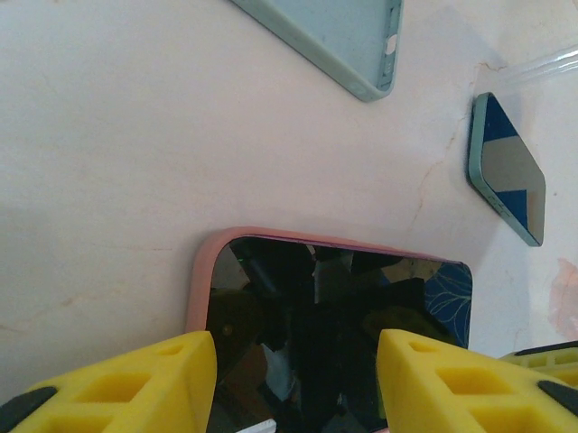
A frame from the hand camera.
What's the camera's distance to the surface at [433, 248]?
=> 20 centimeters
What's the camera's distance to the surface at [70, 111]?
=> 9 centimeters
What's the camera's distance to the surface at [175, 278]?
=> 10 centimeters
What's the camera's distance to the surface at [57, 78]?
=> 9 centimeters
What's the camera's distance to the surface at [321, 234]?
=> 14 centimeters
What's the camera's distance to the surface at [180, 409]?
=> 7 centimeters
